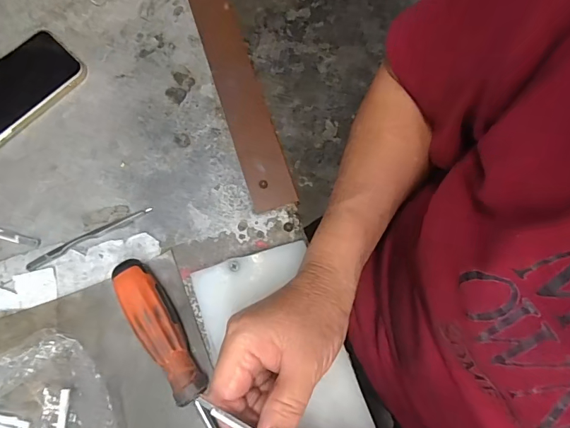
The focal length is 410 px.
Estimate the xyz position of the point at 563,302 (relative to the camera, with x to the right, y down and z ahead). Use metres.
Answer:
(0.122, 0.037, 0.198)

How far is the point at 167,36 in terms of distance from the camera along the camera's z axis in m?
0.381

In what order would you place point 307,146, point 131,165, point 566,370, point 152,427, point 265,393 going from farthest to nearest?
1. point 307,146
2. point 131,165
3. point 152,427
4. point 265,393
5. point 566,370

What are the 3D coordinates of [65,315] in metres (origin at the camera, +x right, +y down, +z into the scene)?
(-0.173, 0.078, 0.313)

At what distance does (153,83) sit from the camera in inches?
14.43

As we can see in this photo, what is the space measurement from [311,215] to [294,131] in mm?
227

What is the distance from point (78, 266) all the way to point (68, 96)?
0.537 feet

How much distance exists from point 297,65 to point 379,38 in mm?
243

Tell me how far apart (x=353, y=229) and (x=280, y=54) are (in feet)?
3.081

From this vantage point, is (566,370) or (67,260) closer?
(566,370)

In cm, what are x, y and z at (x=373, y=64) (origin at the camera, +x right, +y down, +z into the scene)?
(23.7, -41.2, 109.9)

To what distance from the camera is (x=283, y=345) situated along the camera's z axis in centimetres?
24.2

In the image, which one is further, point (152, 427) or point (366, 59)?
point (366, 59)

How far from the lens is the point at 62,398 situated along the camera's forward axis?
0.950 ft

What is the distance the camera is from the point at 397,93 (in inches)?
12.11

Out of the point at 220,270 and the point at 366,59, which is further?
the point at 366,59

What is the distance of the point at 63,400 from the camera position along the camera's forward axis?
0.949 feet

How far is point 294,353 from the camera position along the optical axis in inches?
9.44

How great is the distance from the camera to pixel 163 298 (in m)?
0.303

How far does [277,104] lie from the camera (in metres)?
1.073

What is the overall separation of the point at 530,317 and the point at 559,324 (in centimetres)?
1.2

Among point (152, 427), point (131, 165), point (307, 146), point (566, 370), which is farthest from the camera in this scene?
point (307, 146)
